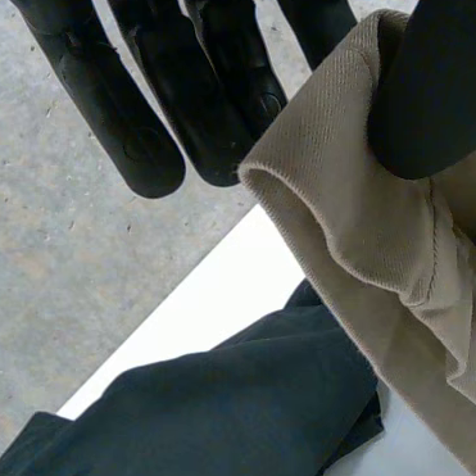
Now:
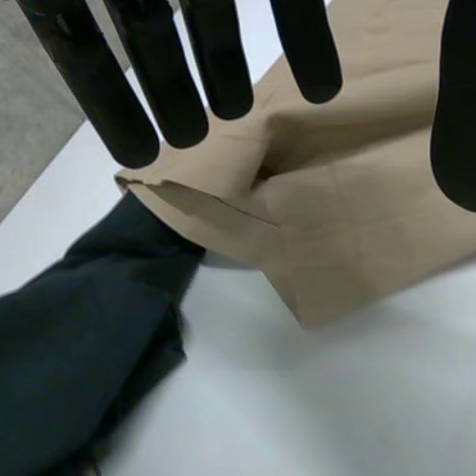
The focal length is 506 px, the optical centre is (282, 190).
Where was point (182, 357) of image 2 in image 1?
[381, 430]
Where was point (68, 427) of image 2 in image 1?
[292, 473]
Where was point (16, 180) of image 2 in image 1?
[226, 217]
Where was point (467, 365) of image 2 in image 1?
out of view
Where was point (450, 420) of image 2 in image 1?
out of view
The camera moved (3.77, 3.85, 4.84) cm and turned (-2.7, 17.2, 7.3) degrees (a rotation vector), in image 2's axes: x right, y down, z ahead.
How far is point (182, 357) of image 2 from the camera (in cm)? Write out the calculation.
In image 1: (381, 430)
Lens distortion: small
Without the rotation = (381, 430) rotated by (2.7, -17.2, -7.3) degrees = (255, 392)
Parallax in x = 255 - 182 = 73 px
Pixels from centre = 255 - 282 = -27 px
Depth = (focal length × move right - pixels from centre × move ahead) / parallax = (506 × 3.77 - (-27) × 4.84) / 73 = (1907.62 - (-130.68)) / 73 = 2038.3 / 73 = 27.9 cm
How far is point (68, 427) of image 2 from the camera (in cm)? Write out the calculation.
In image 1: (292, 473)
Lens distortion: small
Without the rotation = (292, 473) rotated by (2.7, -17.2, -7.3) degrees = (174, 456)
Parallax in x = 174 - 68 = 106 px
Pixels from centre = 174 - 282 = -108 px
Depth = (focal length × move right - pixels from centre × move ahead) / parallax = (506 × 3.77 - (-108) × 4.84) / 106 = (1907.62 - (-522.72)) / 106 = 2430.34 / 106 = 22.9 cm
